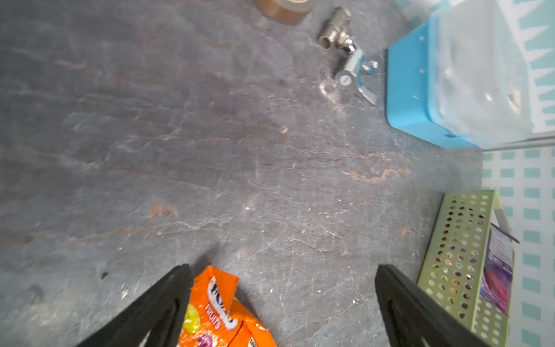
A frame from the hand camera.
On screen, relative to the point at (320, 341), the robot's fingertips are higher.
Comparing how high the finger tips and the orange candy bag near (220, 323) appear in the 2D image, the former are higher.
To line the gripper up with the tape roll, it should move 1.1 cm right and 13.5 cm up.
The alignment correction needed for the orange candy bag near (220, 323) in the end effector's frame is 4.8 cm left and 8.8 cm down.
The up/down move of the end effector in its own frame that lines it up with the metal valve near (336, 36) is 11.6 cm up.
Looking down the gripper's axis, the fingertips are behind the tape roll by 20.0 cm.
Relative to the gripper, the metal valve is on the right.
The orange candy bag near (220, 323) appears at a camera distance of 15.7 cm.
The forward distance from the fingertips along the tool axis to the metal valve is 23.1 cm.
